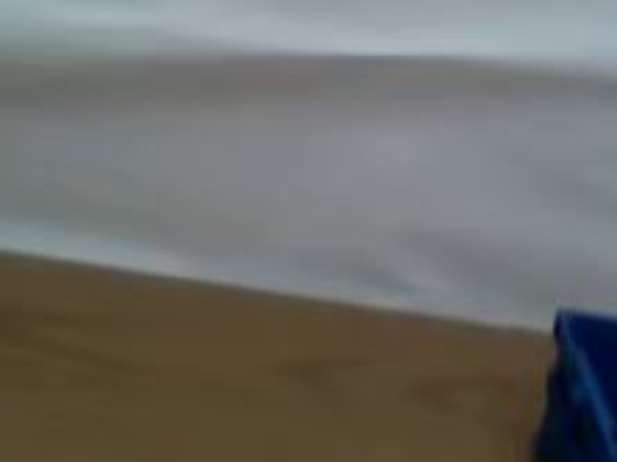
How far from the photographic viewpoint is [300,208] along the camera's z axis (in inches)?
24.60

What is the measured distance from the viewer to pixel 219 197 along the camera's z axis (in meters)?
0.631

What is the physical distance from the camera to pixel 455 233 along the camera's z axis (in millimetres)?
617

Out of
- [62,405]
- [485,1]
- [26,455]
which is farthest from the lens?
[485,1]

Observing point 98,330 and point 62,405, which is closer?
point 62,405

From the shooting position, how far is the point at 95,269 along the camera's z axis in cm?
65.8

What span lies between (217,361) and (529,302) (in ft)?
0.738

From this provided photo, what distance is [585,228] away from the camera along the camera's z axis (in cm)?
60.4

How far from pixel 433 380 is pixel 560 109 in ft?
0.630

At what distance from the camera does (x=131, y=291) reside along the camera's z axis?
632 mm

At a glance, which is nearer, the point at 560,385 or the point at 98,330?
the point at 560,385

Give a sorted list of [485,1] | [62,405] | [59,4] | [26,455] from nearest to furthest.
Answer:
[26,455] → [62,405] → [485,1] → [59,4]

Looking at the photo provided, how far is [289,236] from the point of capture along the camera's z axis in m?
0.634

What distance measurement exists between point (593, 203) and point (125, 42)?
1.082ft

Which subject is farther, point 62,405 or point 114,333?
point 114,333

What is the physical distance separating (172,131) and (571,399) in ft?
1.057

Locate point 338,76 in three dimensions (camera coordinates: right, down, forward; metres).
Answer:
(0.020, -0.101, 0.589)

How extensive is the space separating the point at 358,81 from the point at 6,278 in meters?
0.281

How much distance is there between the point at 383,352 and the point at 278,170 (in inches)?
5.63

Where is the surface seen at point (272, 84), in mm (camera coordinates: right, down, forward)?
(-24, -97, 598)

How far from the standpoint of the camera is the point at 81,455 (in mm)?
462

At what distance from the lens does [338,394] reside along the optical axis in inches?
21.41

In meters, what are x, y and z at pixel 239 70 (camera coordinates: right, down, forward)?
(-0.046, -0.106, 0.598)
